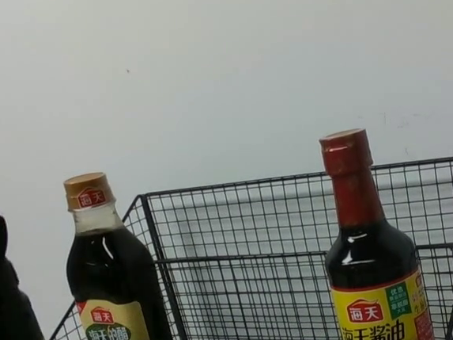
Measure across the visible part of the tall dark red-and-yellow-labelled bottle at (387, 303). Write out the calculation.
Actual size ≈ 6.4 cm
Edges: (337, 316), (425, 295)
Apparent size = sqrt((425 - 337)^2 + (316 - 295)^2) = 90 px
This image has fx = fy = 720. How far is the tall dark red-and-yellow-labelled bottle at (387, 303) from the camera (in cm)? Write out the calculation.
Distance from the camera = focal length * actual size / apparent size = 720 * 6.4 / 90 = 51.2 cm
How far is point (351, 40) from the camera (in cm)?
59.6
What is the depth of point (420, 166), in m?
0.612
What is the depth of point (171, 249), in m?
0.760
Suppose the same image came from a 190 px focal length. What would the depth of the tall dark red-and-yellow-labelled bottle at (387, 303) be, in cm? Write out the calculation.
Distance from the camera = focal length * actual size / apparent size = 190 * 6.4 / 90 = 13.5 cm
